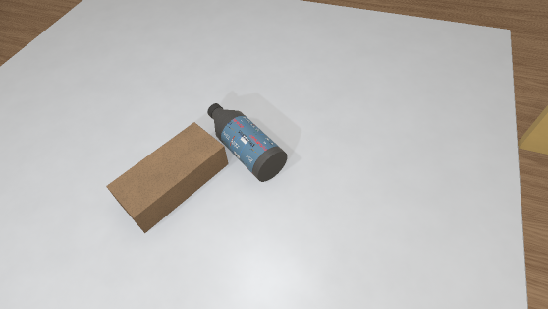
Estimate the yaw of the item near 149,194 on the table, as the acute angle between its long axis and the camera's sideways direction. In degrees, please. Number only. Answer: 47
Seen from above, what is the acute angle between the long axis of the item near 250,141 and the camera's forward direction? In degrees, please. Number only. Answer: 38
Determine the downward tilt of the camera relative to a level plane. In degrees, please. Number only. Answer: 54
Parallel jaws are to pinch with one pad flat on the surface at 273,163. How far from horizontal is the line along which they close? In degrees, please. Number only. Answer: 0
